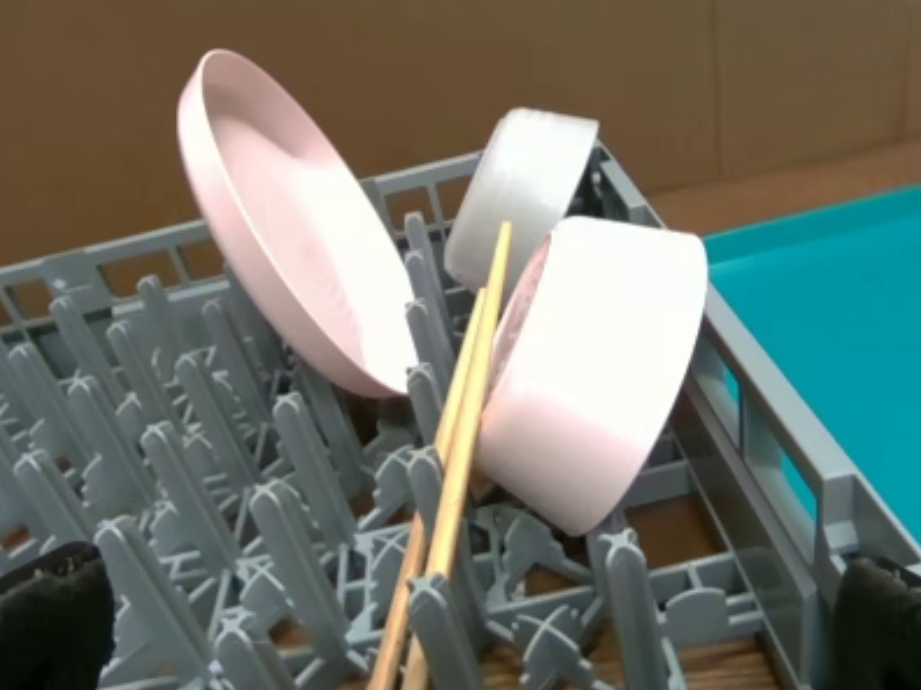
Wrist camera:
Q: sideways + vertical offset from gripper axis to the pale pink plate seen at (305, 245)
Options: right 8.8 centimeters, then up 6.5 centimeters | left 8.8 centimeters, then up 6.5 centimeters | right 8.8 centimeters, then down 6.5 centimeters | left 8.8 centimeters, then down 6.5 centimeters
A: left 8.8 centimeters, then down 6.5 centimeters
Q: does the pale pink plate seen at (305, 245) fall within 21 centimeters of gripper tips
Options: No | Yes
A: No
